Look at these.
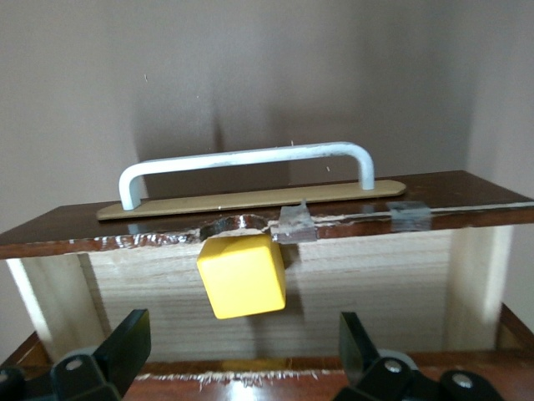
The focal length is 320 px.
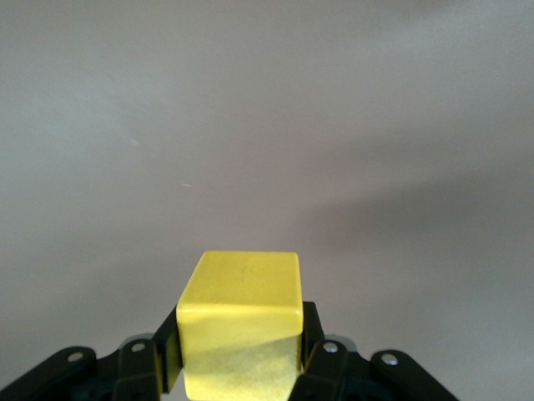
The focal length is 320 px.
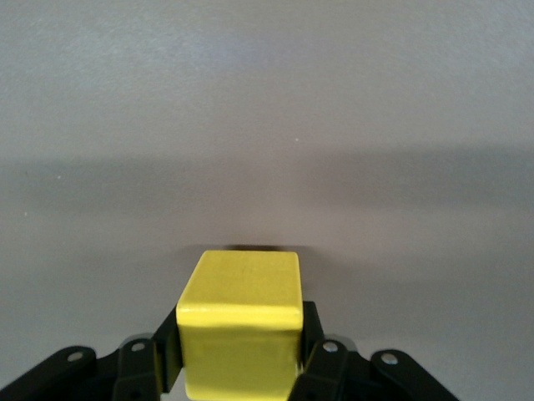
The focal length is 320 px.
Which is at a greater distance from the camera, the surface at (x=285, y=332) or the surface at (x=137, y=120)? the surface at (x=137, y=120)
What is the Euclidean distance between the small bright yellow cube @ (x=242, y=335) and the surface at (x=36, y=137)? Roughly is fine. ~155 mm
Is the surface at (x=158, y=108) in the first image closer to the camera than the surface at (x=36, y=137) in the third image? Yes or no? no
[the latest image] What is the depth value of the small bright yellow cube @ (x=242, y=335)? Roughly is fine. ~128 mm
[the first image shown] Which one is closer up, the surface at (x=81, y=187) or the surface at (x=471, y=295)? the surface at (x=471, y=295)
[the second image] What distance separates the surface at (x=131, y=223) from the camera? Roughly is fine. ~356 mm
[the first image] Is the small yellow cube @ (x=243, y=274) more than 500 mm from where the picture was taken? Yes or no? no
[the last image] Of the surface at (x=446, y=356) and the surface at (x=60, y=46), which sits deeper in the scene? the surface at (x=446, y=356)
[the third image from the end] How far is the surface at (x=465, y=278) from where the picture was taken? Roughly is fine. ~225 mm
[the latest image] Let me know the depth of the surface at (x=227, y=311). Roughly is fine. ~126 mm
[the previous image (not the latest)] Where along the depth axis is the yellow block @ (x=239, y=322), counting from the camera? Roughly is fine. ~128 mm
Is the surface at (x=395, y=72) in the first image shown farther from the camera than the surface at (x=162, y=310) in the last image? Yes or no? yes
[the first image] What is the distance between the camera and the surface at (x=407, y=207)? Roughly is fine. ~173 mm
